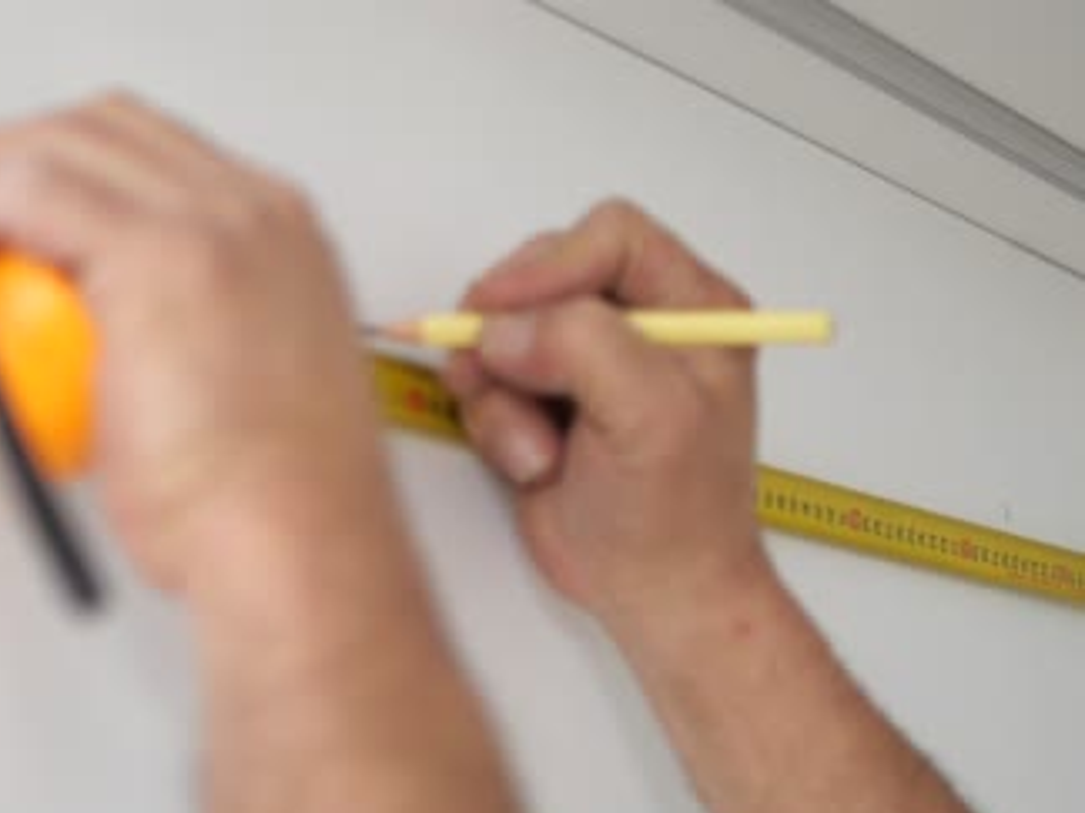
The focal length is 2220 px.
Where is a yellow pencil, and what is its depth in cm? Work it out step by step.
Position in the image: (647, 326)
Edge pixels: (373, 329), (832, 326)
Size in pixels = sqrt((832 - 373)**2 + (329 - 326)**2) = 459 px
Physical size ~ 16.3 cm
Depth = focal length * physical size / size in pixels = 2220 * 16.3 / 459 = 78.8 cm
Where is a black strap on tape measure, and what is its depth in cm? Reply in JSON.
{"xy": [21, 460], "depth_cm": 64.6}
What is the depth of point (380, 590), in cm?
65.2
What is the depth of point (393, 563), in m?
0.660
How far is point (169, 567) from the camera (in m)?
0.650
